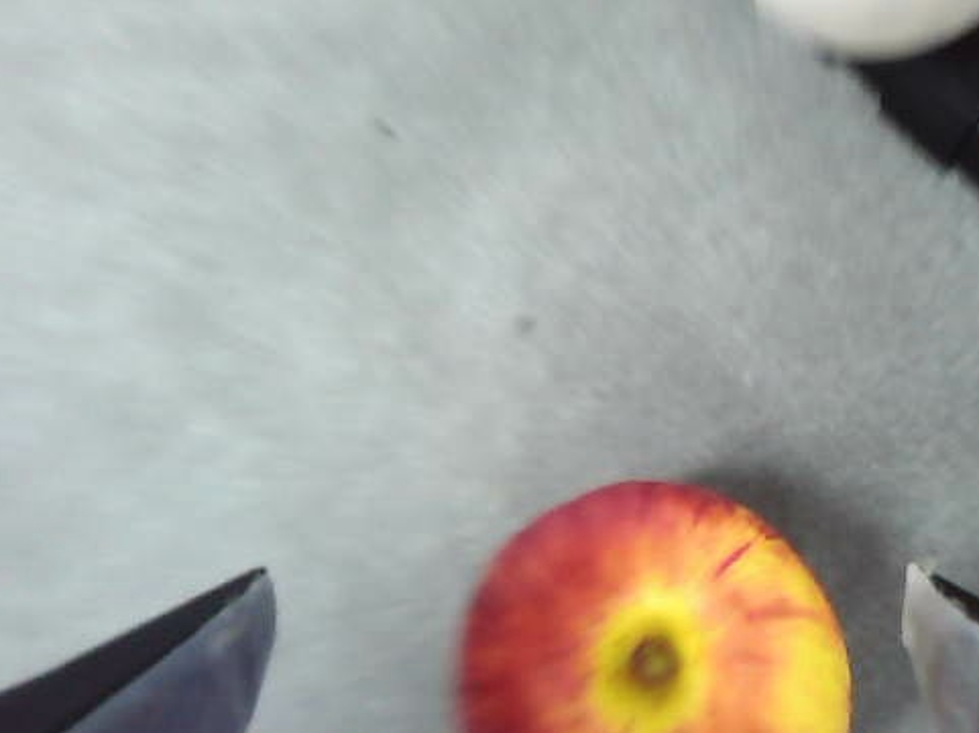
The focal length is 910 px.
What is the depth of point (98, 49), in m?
0.277
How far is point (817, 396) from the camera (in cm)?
21.6
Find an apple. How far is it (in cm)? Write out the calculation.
Pixel: (656, 658)
Endpoints: (463, 641), (849, 715)
Apparent size = √((849 − 463)² + (715 − 641)²) = 393 px
Real size ≈ 6.6 cm
Depth = focal length × real size / apparent size = 910 × 6.6 / 393 = 15.3 cm
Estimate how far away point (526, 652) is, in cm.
15.4
